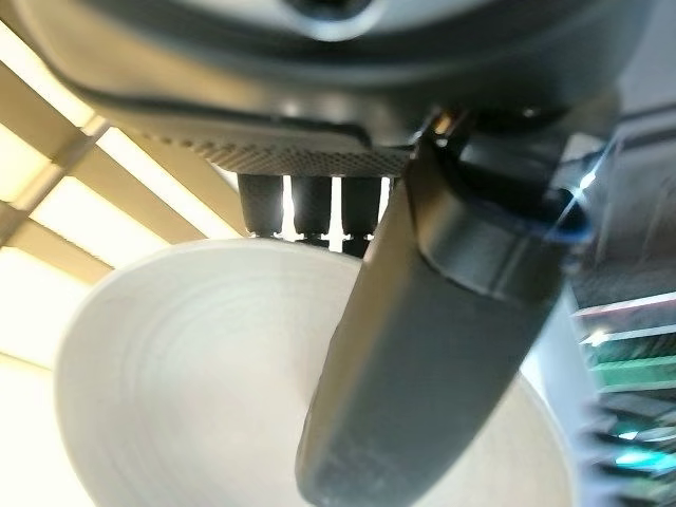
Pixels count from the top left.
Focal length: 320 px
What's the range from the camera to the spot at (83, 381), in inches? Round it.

5

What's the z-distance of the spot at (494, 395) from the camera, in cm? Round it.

7

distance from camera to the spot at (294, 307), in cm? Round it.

12

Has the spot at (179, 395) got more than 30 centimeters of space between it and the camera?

No.

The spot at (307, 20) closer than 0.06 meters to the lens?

Yes.

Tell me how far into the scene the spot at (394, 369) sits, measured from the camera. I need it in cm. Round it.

7

